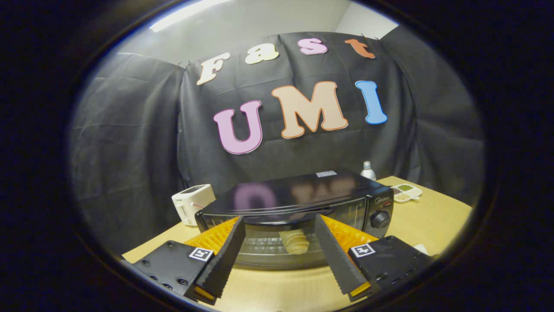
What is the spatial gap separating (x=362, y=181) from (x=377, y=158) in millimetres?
561

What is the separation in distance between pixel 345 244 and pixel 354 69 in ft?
3.088

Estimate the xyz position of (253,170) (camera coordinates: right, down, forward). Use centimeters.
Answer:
(-14.6, 5.5, 76.1)

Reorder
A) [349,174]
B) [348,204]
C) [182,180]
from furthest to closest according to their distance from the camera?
[182,180]
[349,174]
[348,204]

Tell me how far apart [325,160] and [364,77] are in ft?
2.063

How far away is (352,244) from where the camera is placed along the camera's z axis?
77 millimetres

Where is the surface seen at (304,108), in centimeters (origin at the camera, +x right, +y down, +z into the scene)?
(11.6, -30.7, 65.6)

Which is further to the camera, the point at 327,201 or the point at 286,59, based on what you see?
the point at 286,59

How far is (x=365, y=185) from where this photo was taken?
0.219m

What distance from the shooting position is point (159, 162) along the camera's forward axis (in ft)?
2.222

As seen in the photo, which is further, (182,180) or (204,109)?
(182,180)

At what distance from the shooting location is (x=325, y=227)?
0.108 meters

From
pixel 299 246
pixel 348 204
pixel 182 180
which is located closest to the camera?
pixel 348 204

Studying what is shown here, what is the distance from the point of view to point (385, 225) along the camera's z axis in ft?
0.559

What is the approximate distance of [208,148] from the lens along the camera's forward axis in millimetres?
787

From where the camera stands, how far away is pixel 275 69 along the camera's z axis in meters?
0.656

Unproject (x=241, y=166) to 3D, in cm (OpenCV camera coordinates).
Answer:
(-21.8, 3.1, 77.1)

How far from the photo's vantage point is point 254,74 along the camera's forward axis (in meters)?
0.682

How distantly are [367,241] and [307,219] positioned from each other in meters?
0.093

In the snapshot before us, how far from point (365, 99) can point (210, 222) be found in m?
0.877

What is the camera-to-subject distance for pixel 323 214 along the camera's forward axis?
0.175 metres

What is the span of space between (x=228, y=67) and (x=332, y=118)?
2.566ft

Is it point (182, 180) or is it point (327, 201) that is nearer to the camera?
point (327, 201)
